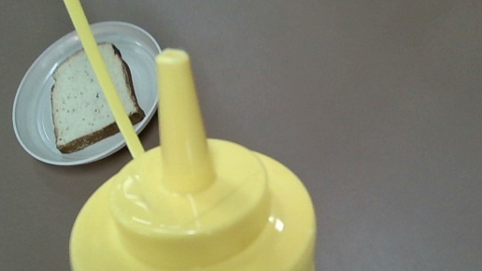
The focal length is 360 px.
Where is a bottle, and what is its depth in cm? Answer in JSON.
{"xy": [191, 246], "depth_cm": 6.8}
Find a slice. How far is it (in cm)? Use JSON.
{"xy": [81, 113], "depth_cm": 42.5}
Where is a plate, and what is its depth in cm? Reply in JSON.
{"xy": [139, 48], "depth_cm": 45.0}
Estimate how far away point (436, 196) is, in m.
0.326
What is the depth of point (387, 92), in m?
0.375
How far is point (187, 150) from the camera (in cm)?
7.4
